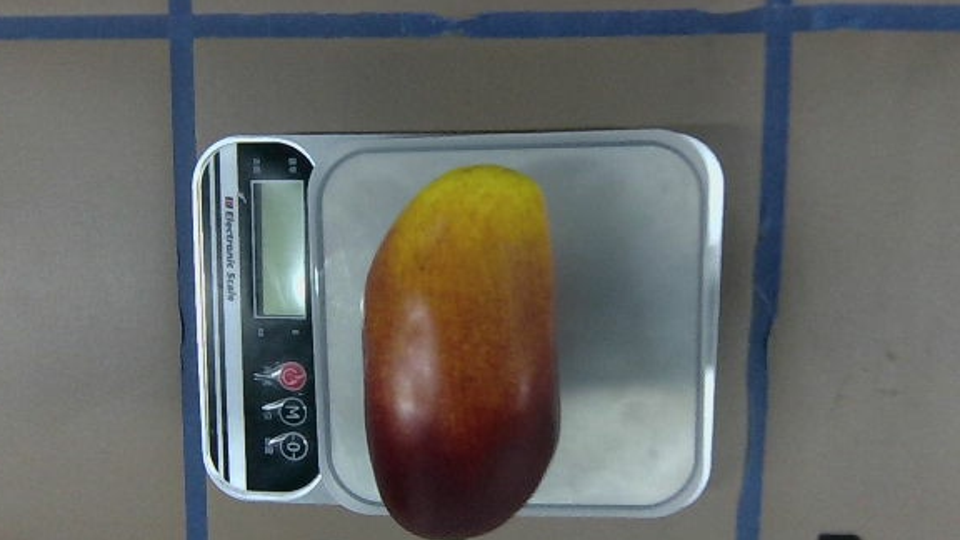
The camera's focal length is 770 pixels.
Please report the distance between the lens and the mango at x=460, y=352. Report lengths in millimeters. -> approx. 227 millimeters
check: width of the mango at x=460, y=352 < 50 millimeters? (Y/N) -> N
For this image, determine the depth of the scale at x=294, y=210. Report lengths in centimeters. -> approx. 30.9 centimeters
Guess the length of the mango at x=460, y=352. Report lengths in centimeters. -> approx. 11.5 centimeters
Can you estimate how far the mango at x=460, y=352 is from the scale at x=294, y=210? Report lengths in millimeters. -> approx. 120 millimeters
